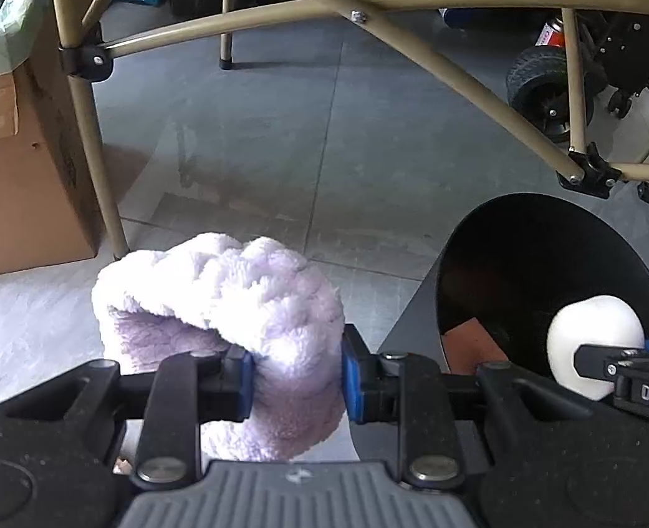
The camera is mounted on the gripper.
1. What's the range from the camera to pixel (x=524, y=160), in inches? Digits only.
30.7
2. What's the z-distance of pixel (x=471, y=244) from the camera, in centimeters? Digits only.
37.4
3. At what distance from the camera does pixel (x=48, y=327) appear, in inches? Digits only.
19.2
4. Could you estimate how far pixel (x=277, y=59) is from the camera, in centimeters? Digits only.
80.7
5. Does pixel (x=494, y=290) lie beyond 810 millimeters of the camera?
no
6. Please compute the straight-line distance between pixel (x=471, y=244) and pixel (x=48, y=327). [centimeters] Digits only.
47.6
